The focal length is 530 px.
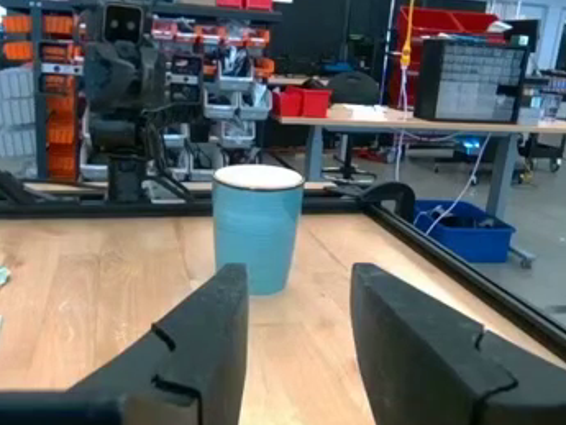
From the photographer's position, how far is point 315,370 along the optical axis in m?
0.432

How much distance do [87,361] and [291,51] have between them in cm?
424.7

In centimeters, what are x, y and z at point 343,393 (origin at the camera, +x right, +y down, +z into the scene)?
(4.4, 13.5, 40.6)

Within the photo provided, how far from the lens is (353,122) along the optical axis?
7.919ft

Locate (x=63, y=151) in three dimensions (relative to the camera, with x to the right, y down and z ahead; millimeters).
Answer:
(-1051, -290, 2447)

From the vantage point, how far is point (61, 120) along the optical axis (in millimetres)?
2413

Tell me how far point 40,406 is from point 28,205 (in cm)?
73.5

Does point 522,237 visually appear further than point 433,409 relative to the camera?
Yes

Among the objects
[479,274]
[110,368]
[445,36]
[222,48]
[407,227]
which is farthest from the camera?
[445,36]

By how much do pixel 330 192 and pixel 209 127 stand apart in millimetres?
1566

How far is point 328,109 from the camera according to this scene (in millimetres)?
2579

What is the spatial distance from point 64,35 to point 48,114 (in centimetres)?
37.3

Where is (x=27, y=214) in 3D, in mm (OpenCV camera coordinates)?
(-344, 2, 688)

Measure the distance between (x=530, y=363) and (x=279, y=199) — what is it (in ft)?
1.441

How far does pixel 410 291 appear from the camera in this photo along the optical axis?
0.092m

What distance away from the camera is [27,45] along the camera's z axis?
2.402 meters

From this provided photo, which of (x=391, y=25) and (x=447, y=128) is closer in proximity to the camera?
(x=447, y=128)

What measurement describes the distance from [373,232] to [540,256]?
265.2 cm

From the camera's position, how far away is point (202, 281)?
1.849 ft

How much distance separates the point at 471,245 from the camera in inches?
110.25

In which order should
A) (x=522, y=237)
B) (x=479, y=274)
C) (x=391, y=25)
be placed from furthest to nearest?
1. (x=391, y=25)
2. (x=522, y=237)
3. (x=479, y=274)

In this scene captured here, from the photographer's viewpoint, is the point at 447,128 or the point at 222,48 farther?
the point at 447,128

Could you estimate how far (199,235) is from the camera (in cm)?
68.9
